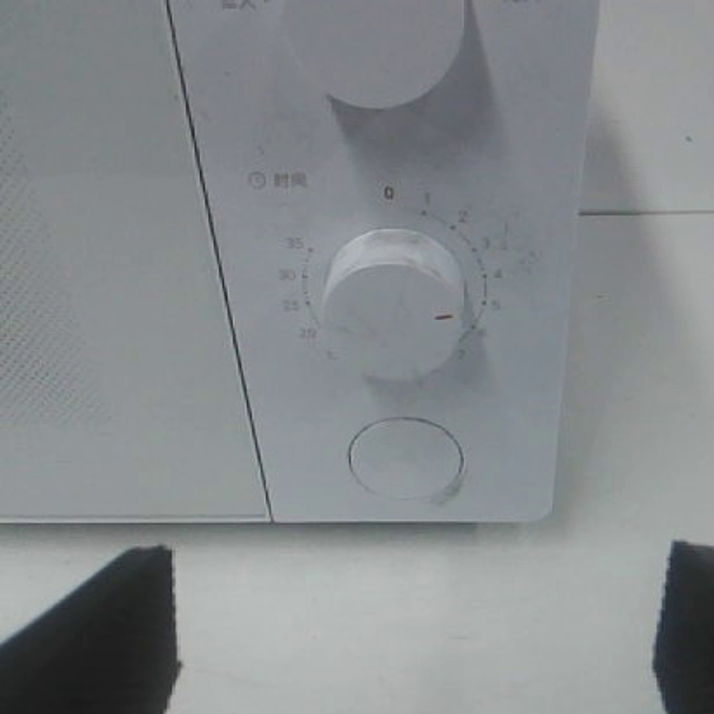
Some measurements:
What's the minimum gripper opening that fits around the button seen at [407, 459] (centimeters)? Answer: around 3.5 cm
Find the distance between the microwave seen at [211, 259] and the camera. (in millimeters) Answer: around 229 mm
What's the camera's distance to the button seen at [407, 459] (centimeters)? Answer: around 26.9 cm
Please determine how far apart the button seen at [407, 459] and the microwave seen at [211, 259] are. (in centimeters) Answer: around 8.6 cm
